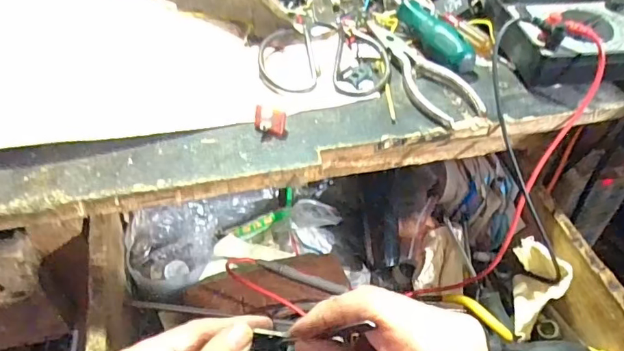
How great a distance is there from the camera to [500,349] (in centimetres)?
38.1

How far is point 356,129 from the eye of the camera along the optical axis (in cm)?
37.0

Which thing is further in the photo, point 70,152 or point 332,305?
point 70,152

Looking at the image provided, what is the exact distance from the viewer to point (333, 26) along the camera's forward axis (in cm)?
45.0

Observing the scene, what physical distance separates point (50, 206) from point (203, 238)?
0.160 metres

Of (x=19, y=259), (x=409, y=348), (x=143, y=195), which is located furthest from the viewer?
(x=19, y=259)

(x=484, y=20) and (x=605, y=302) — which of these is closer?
(x=605, y=302)

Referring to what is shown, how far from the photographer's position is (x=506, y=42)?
0.432 metres

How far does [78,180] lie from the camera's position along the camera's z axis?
32.2 centimetres

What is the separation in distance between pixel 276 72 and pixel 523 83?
0.689 feet

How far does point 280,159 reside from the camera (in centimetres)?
34.2

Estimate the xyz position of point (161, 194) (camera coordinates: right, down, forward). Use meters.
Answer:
(-0.100, 0.013, 0.323)

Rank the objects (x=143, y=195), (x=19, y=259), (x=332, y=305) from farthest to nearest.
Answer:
(x=19, y=259)
(x=143, y=195)
(x=332, y=305)

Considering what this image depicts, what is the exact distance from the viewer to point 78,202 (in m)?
0.312

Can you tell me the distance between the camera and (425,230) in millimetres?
476

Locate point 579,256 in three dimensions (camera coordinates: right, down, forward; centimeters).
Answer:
(21.9, 6.6, 40.0)

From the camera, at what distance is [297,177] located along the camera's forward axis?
34.1cm

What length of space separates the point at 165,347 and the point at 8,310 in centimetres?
21.8

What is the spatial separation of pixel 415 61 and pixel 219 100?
16.9 cm

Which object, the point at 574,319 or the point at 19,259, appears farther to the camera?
the point at 574,319

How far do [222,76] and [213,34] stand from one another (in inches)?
2.65

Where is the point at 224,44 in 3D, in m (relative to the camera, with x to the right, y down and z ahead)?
(-0.080, -0.119, 0.443)

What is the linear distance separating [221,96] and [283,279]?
0.171m
